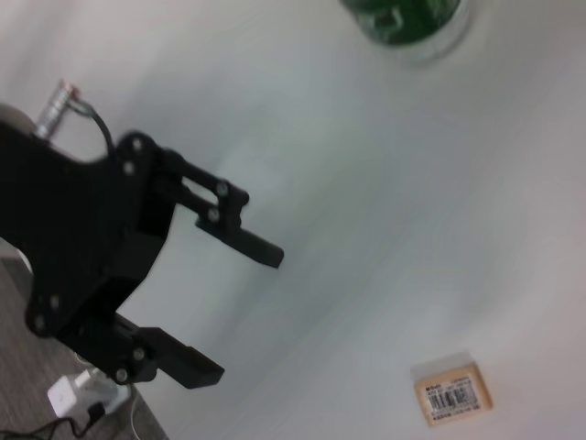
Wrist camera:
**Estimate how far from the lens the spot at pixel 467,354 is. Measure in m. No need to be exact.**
0.28 metres.

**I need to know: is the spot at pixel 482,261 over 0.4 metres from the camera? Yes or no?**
No.

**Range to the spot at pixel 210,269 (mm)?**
363 millimetres.

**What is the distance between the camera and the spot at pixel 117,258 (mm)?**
196 millimetres.

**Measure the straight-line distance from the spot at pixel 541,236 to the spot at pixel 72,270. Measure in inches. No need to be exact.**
8 inches.

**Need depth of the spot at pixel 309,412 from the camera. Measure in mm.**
316 millimetres.

